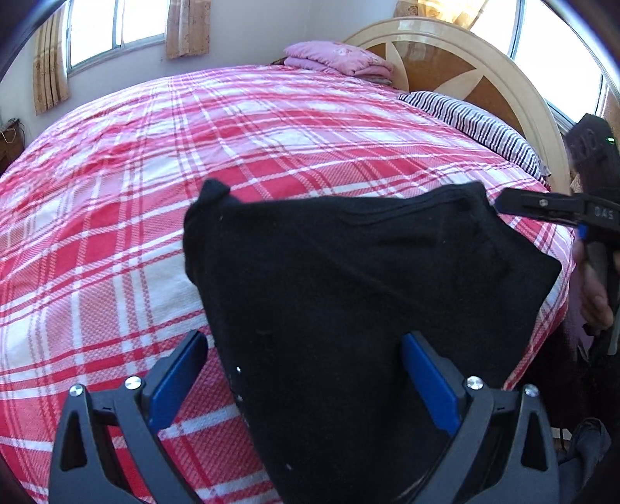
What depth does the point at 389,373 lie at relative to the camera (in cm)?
9.9

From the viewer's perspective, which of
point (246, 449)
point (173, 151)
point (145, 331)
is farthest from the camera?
point (173, 151)

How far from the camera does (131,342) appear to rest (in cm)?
10.0

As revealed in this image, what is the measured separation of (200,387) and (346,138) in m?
0.316

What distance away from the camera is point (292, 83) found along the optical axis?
54.1 cm

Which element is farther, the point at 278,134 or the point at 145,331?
the point at 278,134

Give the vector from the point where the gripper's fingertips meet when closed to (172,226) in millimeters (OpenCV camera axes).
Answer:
(-95, -62, 23)

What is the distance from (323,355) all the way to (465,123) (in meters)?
0.826

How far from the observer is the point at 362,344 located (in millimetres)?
103

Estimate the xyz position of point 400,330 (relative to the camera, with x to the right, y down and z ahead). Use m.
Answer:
(0.050, 0.034, 0.110)

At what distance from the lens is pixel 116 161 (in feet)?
0.664

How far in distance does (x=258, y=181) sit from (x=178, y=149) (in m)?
0.128

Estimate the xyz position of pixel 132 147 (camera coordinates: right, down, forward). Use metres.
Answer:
(-0.226, -0.155, 0.226)

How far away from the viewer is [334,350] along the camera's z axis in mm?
99

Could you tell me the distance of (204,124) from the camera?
0.911ft

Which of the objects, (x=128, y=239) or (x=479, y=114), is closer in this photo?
(x=128, y=239)

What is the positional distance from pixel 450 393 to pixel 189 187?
0.224m

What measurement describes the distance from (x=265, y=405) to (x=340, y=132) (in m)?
0.331

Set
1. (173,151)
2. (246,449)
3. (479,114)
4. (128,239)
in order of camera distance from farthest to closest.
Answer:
(479,114)
(173,151)
(128,239)
(246,449)

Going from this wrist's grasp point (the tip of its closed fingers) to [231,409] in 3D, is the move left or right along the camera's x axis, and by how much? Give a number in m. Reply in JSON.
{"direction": "left", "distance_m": 0.033}

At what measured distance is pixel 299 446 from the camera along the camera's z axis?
76 millimetres

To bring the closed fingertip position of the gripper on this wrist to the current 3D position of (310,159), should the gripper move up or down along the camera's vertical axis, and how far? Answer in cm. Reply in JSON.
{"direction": "up", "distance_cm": 14.3}

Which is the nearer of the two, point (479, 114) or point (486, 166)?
point (486, 166)

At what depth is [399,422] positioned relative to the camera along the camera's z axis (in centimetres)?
8.7

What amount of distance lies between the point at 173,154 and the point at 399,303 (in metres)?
0.264

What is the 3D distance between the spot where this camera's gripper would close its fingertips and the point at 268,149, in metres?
0.195

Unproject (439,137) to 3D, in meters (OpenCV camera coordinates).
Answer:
(0.297, -0.276, 0.398)
